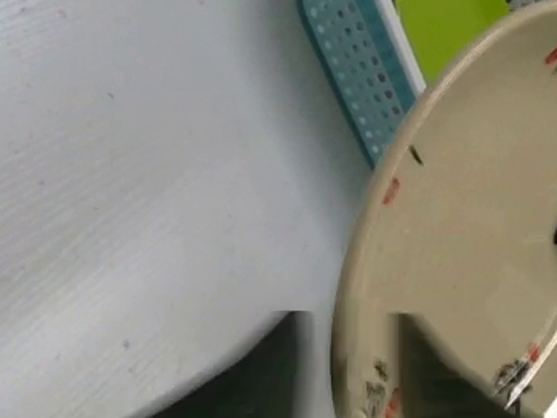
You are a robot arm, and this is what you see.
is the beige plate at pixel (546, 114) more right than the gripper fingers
Yep
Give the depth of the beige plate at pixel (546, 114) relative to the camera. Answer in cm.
19.0 cm
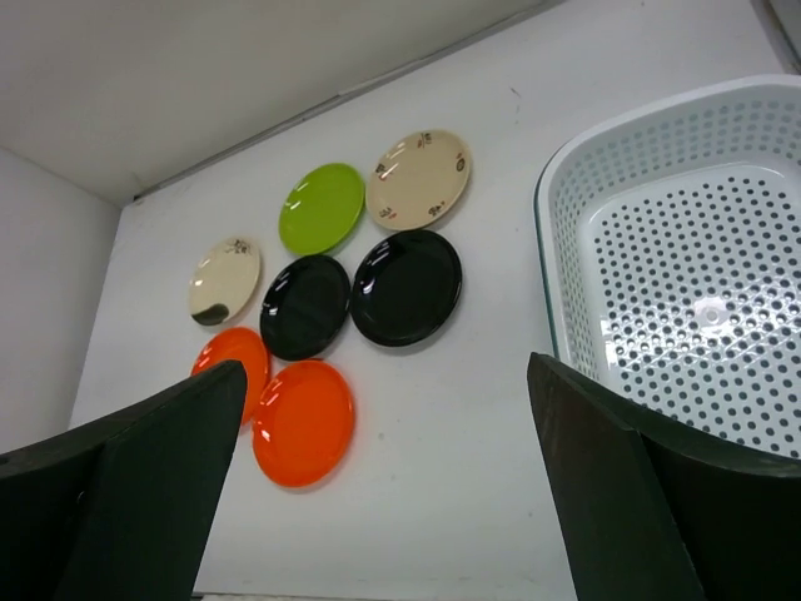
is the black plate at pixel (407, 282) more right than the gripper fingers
Yep
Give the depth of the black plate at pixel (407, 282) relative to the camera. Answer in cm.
59.7 cm
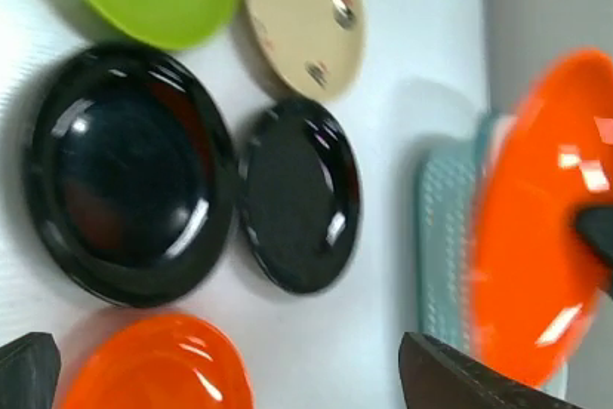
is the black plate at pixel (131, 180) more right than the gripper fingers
Nope
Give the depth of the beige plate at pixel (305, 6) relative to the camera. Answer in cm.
45.9 cm
